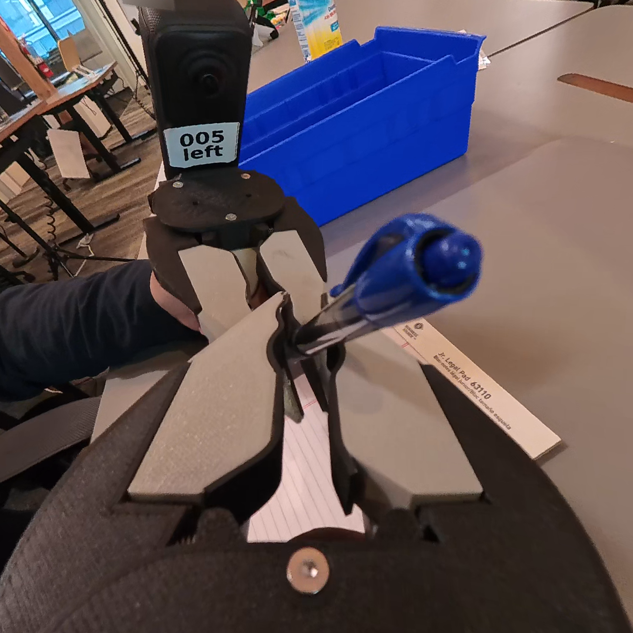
The distance from the camera to pixel 61,96 is 2.922 meters.
The distance from the camera to pixel 387,179 is 0.385 meters.
The distance from the camera to pixel 104,184 is 3.681 meters.
The distance from the camera to pixel 179,484 is 0.063 meters.
The distance from the camera to pixel 204,297 is 0.160 meters.
